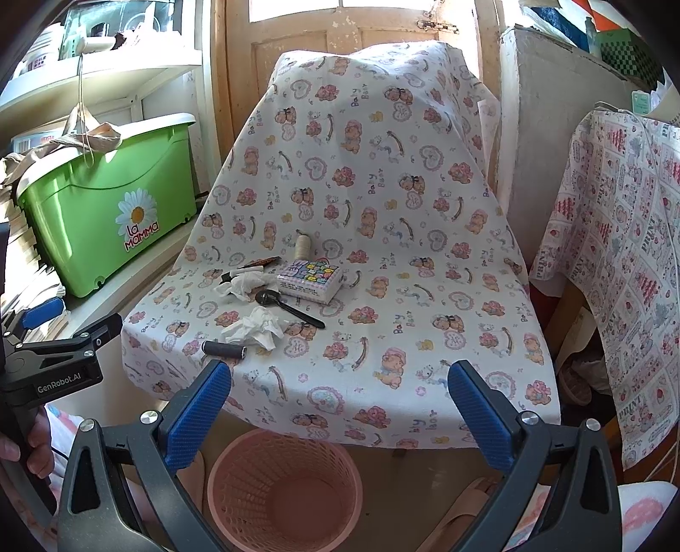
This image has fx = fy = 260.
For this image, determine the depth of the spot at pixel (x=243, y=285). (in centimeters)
33.2 cm.
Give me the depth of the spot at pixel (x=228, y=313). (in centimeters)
31.3 cm.
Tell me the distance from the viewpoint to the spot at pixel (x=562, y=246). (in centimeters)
34.4 cm.
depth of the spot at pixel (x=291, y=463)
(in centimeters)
44.5 cm.
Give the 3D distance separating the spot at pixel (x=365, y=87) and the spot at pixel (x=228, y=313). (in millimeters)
355 mm.
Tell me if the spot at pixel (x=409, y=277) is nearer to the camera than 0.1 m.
No.
